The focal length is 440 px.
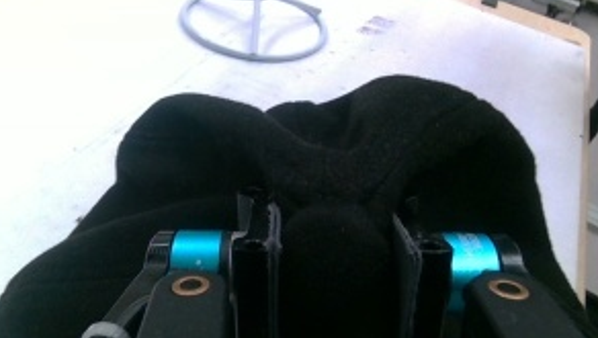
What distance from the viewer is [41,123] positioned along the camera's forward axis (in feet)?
0.91

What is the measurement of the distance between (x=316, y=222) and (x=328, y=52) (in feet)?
1.12

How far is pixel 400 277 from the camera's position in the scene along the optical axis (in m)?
0.09

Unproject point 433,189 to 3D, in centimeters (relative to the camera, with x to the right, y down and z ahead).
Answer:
(3.5, 0.6, 11.9)

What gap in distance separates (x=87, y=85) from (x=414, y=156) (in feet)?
0.91

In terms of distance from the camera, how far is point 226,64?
364mm

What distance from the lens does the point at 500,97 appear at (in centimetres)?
40.5

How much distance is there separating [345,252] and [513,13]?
0.62 m

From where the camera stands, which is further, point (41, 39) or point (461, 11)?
point (461, 11)

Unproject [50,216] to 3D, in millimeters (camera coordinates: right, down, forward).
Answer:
(-132, 25, 227)

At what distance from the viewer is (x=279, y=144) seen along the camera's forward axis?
115mm

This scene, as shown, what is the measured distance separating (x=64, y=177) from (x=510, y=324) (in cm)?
24.9

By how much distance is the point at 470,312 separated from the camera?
2.83 inches

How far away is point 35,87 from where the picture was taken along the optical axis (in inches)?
11.93

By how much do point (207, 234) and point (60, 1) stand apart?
15.81 inches

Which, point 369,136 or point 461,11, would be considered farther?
point 461,11

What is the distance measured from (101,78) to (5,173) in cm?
10.7

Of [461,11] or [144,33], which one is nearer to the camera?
[144,33]

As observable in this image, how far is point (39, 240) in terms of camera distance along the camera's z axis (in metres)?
0.21

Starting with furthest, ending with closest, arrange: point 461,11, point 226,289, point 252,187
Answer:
point 461,11
point 252,187
point 226,289

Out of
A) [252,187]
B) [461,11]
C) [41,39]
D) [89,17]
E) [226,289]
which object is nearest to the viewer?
[226,289]

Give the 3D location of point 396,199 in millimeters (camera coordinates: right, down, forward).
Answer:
(22, 7, 100)

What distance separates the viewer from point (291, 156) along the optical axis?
0.11 m
